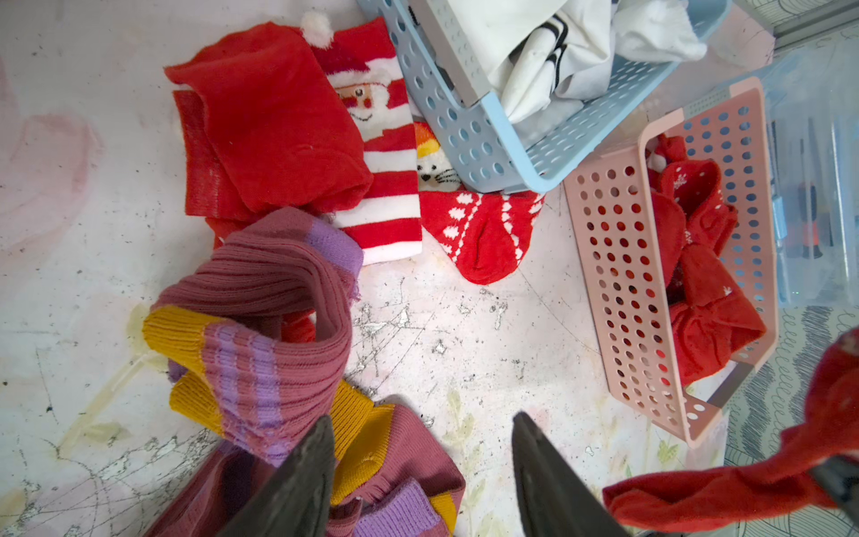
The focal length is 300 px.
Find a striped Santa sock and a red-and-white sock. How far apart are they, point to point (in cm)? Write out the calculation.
Striped Santa sock: pixel (356, 53), depth ≈ 20.3 cm
Red-and-white sock: pixel (481, 226), depth ≈ 25.1 cm
Difference in the image plane ≈ 14.0 cm
Depth difference = 25.1 − 20.3 = 4.8 cm
Straight-line distance = √(difference in the image plane² + depth difference²) = √(14.0² + 4.8²) = 14.8 cm
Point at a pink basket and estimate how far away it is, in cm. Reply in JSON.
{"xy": [720, 124], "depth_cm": 33.2}
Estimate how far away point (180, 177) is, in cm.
18.1
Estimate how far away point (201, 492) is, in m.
0.175
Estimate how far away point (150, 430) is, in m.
0.183
